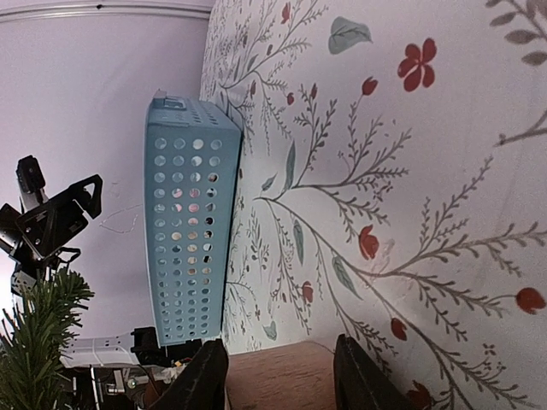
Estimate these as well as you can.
the spot at (331, 95) range from camera = 4.6 in
z offset the spot at (111, 29) from the spot at (335, 247) = 16.6 in
the spot at (294, 292) camera distance = 6.0 in
the spot at (296, 192) distance from lens = 5.9 in
the spot at (242, 254) camera range = 9.8 in
the spot at (320, 172) depth estimate = 5.0 in
